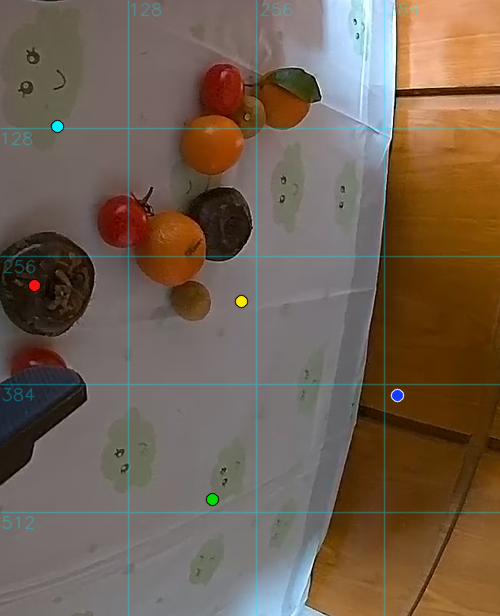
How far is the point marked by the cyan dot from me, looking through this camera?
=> about 197 mm
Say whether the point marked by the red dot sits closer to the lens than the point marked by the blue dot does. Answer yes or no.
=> yes
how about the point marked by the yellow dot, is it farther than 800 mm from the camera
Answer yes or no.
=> no
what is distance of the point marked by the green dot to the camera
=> about 383 mm
